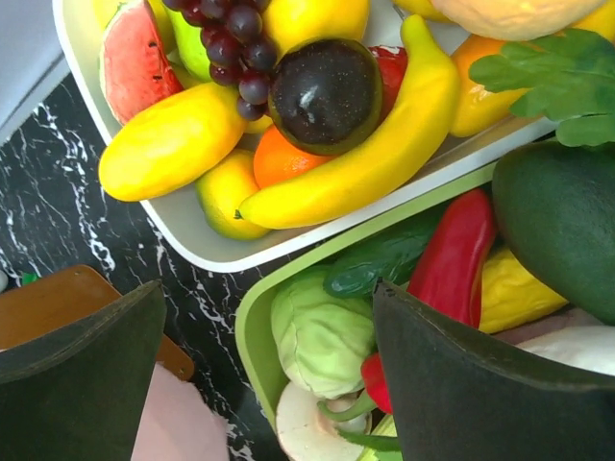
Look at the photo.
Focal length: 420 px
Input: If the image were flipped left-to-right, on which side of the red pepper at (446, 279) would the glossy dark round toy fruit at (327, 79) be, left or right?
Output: Right
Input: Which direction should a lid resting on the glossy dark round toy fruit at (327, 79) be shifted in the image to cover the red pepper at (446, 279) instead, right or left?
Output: Right
